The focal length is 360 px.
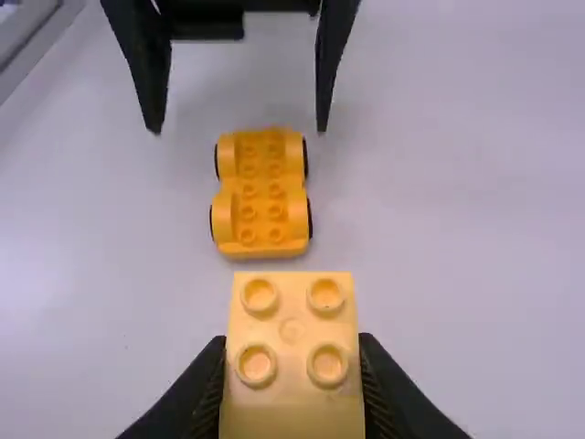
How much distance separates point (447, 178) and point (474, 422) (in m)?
0.150

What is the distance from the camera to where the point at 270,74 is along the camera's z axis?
1.025 ft

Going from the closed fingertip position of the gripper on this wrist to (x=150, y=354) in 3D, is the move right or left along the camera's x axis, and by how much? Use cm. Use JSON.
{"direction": "left", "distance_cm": 8.0}

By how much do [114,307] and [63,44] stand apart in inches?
11.34

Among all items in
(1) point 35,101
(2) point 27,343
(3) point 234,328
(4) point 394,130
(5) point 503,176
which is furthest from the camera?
(1) point 35,101

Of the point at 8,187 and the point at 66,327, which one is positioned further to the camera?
the point at 8,187

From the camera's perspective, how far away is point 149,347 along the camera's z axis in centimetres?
19.8

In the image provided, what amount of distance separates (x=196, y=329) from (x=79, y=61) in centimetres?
28.7

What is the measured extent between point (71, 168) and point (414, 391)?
286mm

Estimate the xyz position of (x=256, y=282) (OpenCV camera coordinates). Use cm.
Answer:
(-1.0, 1.5, 9.4)

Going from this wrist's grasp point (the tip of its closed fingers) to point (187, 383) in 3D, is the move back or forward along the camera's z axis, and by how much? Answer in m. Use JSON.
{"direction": "back", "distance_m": 0.027}

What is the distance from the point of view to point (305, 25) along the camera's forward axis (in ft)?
1.140

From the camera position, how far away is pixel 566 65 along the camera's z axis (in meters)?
0.305

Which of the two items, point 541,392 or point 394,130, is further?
point 394,130

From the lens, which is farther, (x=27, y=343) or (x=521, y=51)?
(x=521, y=51)

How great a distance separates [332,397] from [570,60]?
372mm

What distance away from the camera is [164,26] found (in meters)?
0.222

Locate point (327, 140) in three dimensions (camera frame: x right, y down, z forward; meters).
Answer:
(0.026, -0.063, 0.271)

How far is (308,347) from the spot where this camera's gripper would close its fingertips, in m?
0.012

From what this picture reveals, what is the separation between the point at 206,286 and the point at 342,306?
0.143m

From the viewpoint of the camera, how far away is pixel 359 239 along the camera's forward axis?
228 mm

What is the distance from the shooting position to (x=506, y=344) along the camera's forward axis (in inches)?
7.58

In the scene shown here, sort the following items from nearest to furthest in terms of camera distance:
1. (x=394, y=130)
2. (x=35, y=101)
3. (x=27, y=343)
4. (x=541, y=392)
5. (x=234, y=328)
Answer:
(x=234, y=328)
(x=541, y=392)
(x=27, y=343)
(x=394, y=130)
(x=35, y=101)

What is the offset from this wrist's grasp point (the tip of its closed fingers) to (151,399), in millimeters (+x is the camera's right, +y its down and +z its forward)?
(-75, 56, 90)

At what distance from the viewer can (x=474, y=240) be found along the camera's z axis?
0.737 feet

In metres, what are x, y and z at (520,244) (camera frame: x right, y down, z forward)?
(0.142, 0.013, 0.222)

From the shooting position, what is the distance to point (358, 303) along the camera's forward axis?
207 mm
